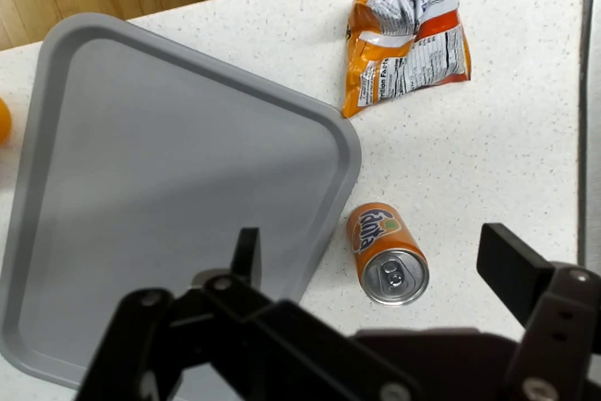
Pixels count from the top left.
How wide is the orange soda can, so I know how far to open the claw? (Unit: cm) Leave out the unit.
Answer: 5.1
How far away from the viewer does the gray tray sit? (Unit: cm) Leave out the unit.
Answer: 39.3
